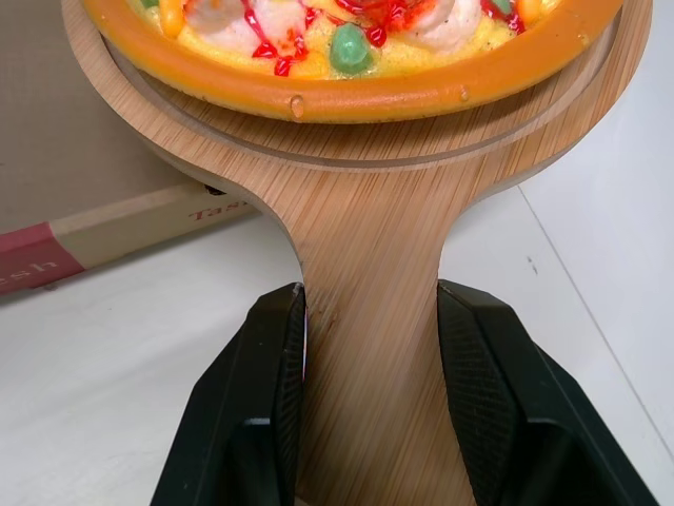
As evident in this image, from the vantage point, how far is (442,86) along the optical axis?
0.301 feet

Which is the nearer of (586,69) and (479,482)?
(479,482)

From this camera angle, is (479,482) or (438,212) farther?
(438,212)

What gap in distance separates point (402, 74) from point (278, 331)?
6.7 cm

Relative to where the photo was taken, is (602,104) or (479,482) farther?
(602,104)

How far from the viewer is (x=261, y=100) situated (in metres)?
0.093

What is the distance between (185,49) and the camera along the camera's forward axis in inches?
4.00

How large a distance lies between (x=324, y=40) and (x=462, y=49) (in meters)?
0.034

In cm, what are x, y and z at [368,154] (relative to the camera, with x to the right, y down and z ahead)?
(0.8, -2.6, 10.6)

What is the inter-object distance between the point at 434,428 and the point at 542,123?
8.7cm

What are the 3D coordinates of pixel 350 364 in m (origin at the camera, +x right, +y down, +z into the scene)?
(0.003, 0.024, 0.089)

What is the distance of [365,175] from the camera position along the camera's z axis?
106 mm

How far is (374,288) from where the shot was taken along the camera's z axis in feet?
0.314

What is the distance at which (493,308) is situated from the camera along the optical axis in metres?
0.075

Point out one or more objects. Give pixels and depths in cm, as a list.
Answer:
- wooden peel [357, 199]: 10.4 cm

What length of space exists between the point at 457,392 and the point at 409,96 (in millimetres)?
63

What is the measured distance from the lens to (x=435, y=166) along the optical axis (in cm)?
10.8

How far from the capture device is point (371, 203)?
0.104 m
